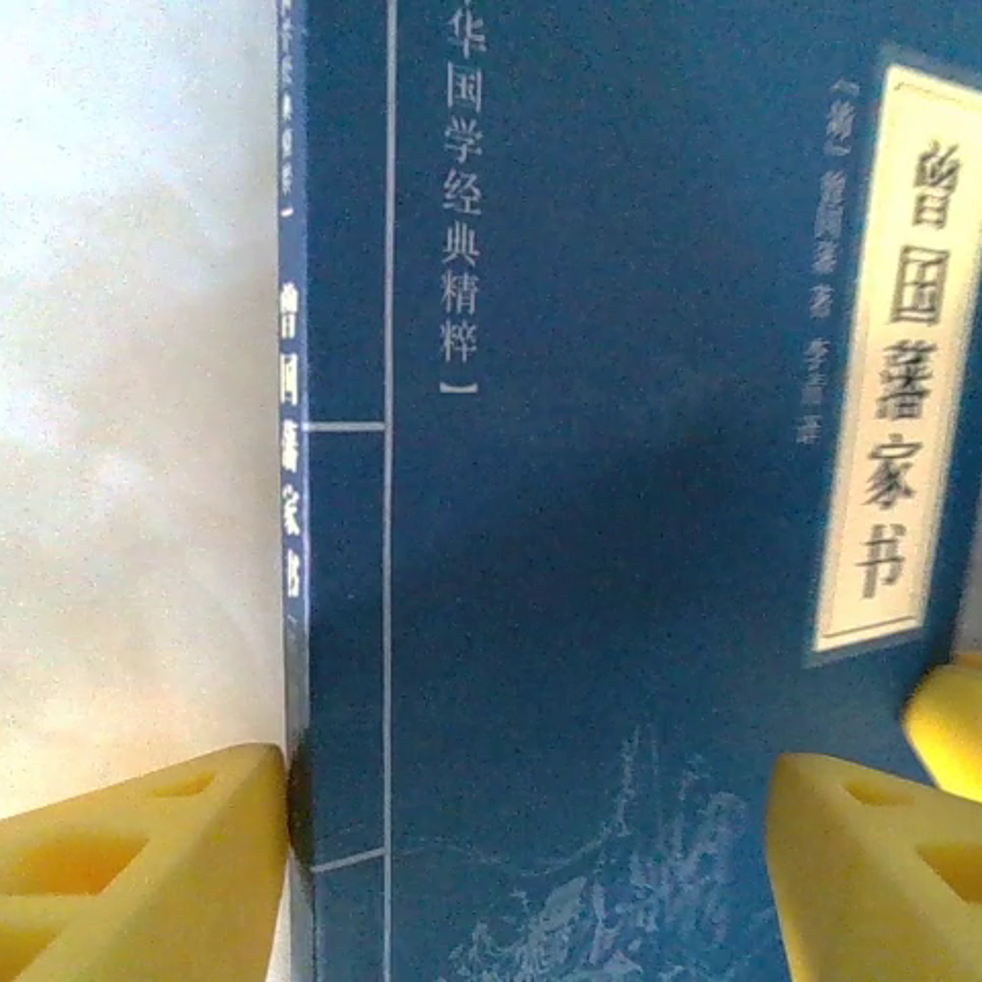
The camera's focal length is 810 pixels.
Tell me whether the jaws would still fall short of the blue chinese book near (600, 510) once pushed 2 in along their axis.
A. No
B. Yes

A. No

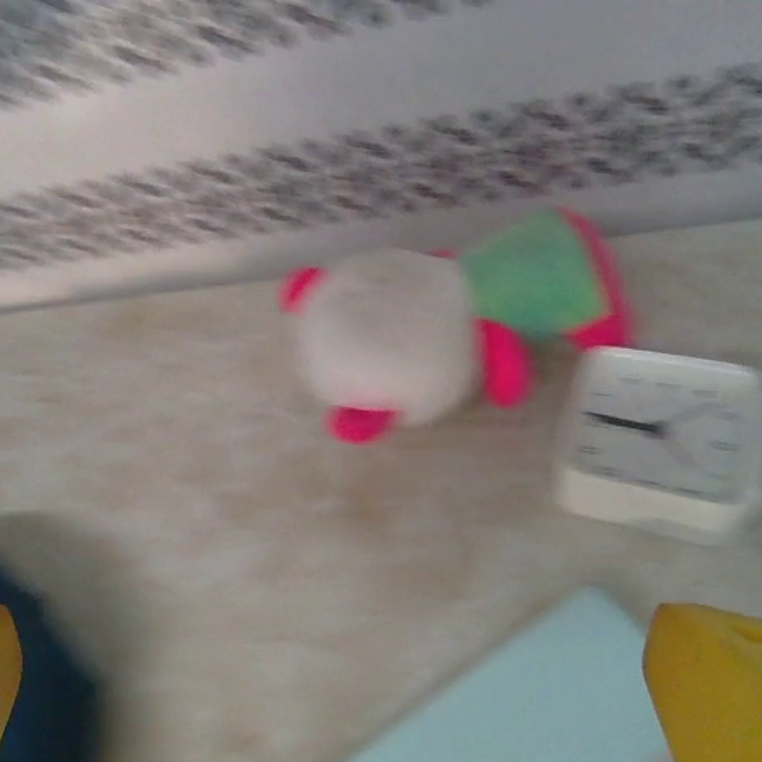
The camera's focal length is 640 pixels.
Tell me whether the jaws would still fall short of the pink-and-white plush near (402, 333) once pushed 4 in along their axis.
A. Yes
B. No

A. Yes

